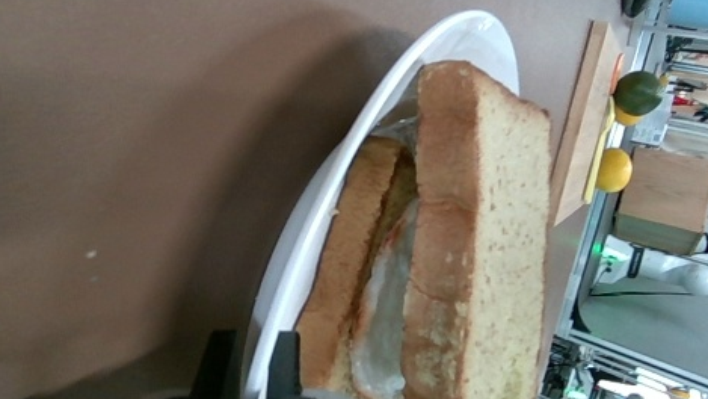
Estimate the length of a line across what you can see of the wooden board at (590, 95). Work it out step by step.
Real size: about 23.9 cm
Endpoints: (560, 221), (608, 24)
Size in the image = sqrt((608 - 560)^2 + (221 - 24)^2) = 203 px
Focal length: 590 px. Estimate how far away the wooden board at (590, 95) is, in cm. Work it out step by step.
Depth = focal length * real size / size in the image = 590 * 23.9 / 203 = 69.5 cm
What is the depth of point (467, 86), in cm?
17.1
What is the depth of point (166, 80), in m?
0.127
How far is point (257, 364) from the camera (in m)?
0.129
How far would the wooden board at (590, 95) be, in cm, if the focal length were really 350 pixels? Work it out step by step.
Depth = focal length * real size / size in the image = 350 * 23.9 / 203 = 41.2 cm
